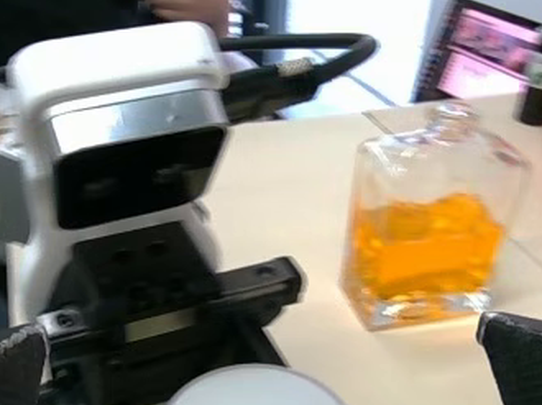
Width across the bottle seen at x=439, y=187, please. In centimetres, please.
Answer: 9.6 centimetres
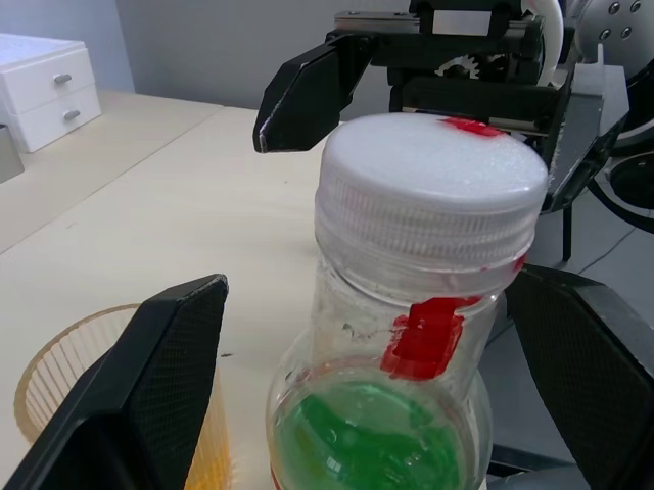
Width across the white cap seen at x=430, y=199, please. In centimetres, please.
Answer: 3.6 centimetres
